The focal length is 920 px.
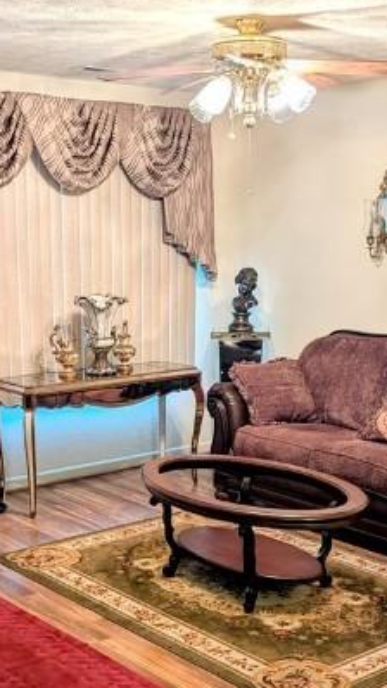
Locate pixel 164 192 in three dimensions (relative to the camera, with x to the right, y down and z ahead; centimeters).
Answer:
(-19, -99, 629)

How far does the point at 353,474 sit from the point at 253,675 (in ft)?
5.38

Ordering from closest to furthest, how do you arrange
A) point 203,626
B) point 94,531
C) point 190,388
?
point 203,626, point 94,531, point 190,388

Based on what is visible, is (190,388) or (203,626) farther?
(190,388)

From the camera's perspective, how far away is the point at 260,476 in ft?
14.8

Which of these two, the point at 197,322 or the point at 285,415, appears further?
the point at 197,322

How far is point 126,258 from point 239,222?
1.02 metres

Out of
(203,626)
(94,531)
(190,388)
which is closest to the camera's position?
(203,626)

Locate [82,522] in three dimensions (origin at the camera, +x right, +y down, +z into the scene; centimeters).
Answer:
(-62, 100, 509)

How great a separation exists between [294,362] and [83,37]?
243 centimetres

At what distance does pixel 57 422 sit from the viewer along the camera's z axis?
597 cm

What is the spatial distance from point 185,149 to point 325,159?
926 millimetres

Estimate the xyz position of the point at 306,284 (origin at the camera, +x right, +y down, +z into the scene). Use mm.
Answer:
(765, -393, 6443)

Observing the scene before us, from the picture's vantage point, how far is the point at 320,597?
3.99 meters

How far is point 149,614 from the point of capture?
378 cm

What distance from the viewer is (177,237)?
638 centimetres

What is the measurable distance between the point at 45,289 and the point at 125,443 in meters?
1.25

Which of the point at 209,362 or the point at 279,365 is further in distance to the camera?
the point at 209,362

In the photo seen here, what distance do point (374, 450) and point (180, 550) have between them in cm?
121

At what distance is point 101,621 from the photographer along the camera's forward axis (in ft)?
12.2

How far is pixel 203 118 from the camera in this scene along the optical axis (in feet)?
13.3

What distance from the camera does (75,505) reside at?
544cm

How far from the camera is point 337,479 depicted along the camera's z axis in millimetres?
4324
